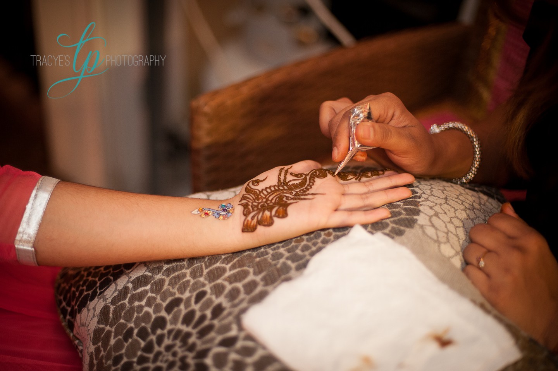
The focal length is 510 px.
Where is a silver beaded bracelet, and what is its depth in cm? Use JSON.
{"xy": [473, 141], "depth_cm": 49.9}
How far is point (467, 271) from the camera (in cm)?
37.5
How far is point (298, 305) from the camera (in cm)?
34.4
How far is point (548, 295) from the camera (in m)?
0.377
